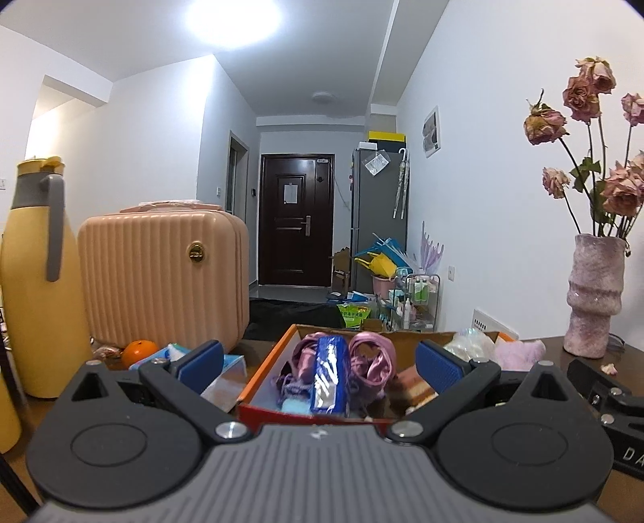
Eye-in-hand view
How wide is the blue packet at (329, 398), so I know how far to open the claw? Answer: around 2.8 cm
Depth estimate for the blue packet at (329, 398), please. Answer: around 21.2 cm
